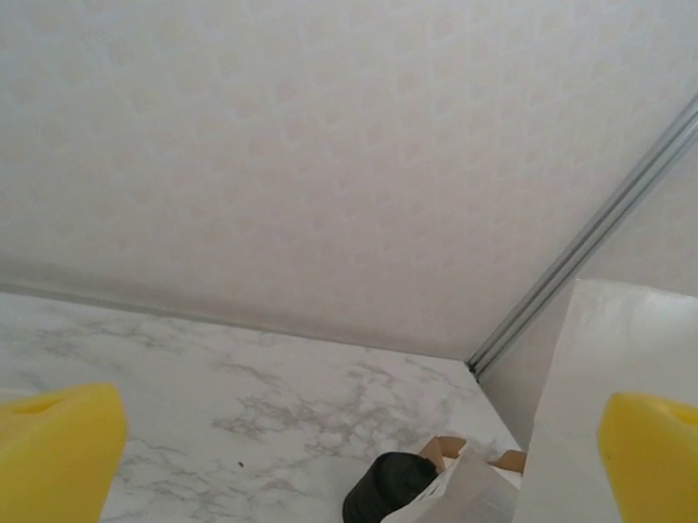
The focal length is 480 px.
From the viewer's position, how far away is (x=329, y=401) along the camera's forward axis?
0.670 m

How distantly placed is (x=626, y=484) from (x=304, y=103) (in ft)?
1.693

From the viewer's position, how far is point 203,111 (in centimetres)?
51.1

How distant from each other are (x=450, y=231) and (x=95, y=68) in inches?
20.38

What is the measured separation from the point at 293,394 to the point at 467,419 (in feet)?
1.102

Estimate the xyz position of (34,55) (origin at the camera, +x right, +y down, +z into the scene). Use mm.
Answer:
(-286, -188, 434)

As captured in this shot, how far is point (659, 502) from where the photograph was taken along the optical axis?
0.075 metres

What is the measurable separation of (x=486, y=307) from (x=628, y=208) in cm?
30.4

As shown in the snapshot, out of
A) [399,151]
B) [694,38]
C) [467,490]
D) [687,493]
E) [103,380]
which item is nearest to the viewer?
[687,493]

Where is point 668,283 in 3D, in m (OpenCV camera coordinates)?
(0.515, 0.035, 0.750)

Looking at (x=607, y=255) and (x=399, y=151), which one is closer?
(x=399, y=151)

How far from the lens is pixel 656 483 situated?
7.6 cm

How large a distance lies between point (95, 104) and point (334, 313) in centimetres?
45.3

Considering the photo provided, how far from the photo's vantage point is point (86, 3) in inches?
16.59

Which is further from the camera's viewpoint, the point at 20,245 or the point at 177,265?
the point at 177,265

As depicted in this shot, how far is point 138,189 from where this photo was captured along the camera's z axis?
54.4 centimetres

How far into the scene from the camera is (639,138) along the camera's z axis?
760 millimetres

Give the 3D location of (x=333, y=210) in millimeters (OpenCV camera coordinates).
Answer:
(-21, -69, 649)

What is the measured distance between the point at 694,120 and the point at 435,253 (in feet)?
1.544

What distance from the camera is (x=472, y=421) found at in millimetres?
811

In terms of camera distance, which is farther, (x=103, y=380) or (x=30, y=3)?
(x=103, y=380)

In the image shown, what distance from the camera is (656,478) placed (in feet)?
0.251

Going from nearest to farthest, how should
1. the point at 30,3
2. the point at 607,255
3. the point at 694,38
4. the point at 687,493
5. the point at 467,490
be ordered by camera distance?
the point at 687,493 < the point at 467,490 < the point at 30,3 < the point at 694,38 < the point at 607,255
